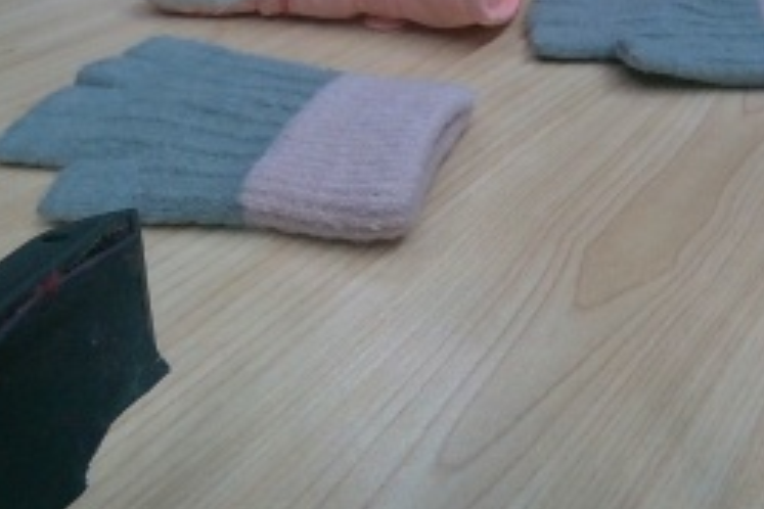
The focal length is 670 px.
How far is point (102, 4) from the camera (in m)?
0.35
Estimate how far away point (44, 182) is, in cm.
22.3
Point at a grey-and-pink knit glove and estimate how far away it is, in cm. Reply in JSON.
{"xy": [237, 148], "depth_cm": 21.9}
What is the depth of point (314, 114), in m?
0.23
